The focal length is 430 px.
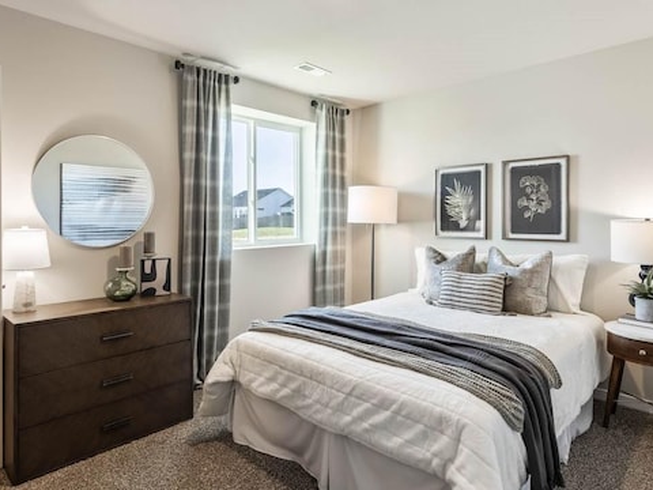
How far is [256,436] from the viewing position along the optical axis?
2.37 m

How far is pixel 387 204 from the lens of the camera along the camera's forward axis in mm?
4055

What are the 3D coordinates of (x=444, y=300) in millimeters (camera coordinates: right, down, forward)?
(833, 389, 3056)

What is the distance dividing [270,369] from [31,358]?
3.89 feet

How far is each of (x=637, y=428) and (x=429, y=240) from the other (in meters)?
2.09

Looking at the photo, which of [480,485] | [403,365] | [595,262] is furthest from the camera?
[595,262]

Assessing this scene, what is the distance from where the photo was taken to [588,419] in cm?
264

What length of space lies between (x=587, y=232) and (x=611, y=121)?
785 millimetres

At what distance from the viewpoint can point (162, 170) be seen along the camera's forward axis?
3.20 metres

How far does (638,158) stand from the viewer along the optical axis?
2.91 meters

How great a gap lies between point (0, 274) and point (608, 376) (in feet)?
12.2

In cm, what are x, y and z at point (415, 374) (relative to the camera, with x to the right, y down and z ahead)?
(37, 54, 180)

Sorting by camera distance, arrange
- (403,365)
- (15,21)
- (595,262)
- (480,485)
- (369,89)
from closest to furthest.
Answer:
(480,485)
(403,365)
(15,21)
(595,262)
(369,89)

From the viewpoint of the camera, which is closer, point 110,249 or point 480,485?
point 480,485

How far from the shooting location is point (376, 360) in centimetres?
196

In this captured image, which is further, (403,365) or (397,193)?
(397,193)

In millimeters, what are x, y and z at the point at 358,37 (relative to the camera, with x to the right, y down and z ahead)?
(212, -1370, 2863)

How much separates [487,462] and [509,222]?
8.08ft

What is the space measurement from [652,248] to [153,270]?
122 inches

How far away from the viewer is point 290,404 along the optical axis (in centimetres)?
209

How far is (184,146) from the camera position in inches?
128

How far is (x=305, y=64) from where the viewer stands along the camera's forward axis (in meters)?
3.36

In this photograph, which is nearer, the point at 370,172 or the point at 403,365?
the point at 403,365
